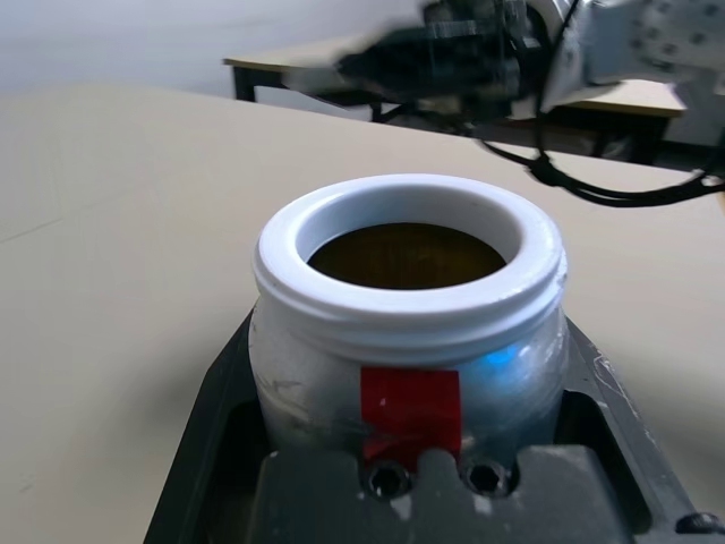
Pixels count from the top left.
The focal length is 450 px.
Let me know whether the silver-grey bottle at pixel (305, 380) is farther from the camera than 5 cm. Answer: yes
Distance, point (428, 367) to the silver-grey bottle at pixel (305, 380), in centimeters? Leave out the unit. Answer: 2
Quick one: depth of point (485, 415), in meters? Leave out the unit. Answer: 0.07
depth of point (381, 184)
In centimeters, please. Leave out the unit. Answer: 10
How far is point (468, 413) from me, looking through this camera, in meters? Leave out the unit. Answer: 0.07
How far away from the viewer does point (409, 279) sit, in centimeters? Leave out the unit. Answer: 11
